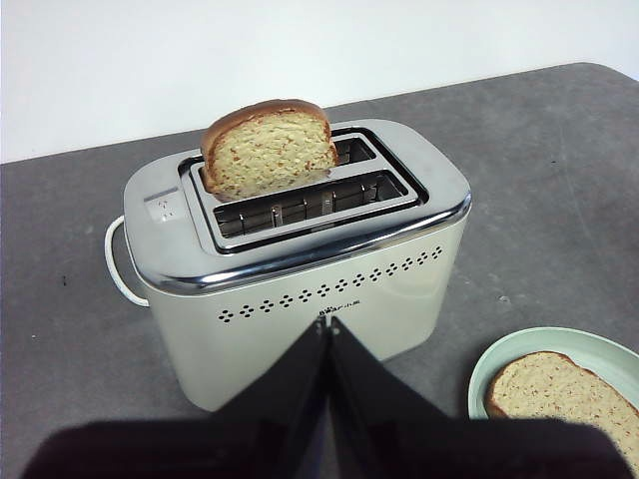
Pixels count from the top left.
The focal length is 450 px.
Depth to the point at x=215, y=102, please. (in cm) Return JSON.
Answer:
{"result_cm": 73.8}
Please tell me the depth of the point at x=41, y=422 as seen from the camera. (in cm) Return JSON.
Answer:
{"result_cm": 39.2}
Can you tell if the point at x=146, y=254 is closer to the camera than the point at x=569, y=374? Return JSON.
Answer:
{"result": true}
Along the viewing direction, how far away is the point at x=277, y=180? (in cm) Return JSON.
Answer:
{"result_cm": 36.0}
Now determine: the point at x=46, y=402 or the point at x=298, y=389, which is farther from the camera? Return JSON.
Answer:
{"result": "point at x=46, y=402"}
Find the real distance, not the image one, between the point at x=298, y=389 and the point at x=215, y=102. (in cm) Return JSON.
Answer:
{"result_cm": 71.9}
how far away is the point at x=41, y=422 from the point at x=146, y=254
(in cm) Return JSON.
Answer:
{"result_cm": 22.0}
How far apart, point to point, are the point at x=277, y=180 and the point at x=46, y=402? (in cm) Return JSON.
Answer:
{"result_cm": 29.0}
